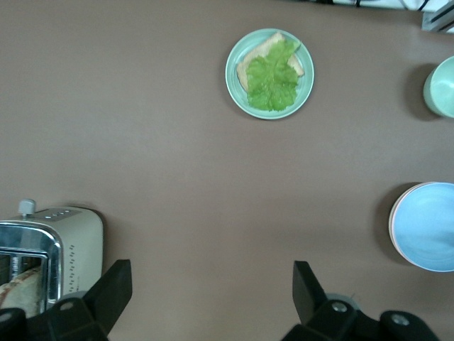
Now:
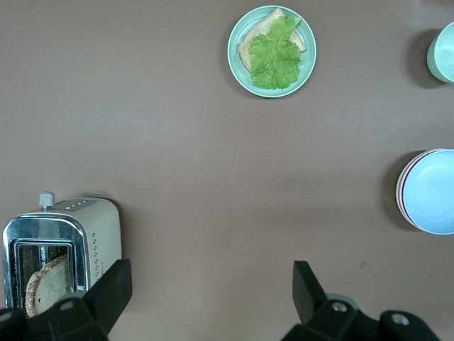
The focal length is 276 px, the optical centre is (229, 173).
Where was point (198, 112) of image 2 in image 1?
[192, 128]
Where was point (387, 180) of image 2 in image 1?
[380, 210]
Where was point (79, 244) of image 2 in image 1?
[55, 256]
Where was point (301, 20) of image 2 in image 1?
[300, 45]
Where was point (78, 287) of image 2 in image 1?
[49, 301]
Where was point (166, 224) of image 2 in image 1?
[151, 240]
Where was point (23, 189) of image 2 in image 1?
[6, 193]
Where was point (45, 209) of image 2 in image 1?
[23, 217]
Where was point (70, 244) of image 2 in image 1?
[45, 255]
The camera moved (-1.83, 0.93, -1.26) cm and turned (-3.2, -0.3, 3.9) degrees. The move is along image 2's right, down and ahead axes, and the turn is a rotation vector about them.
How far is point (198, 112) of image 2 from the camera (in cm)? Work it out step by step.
In image 1: (192, 128)
Lens distortion: small
Corrected for the turn = (192, 128) rotated by (3.2, 0.3, -3.9) degrees = (190, 115)
Disparity in x = 190 - 198 = -8 px, too small to triangulate
Depth by eye ≈ 64.4 cm
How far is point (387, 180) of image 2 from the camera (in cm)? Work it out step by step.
In image 1: (380, 210)
Lens distortion: small
Corrected for the turn = (380, 210) rotated by (3.2, 0.3, -3.9) degrees = (383, 184)
Disparity in x = 383 - 387 = -4 px, too small to triangulate
Depth by eye ≈ 66.8 cm
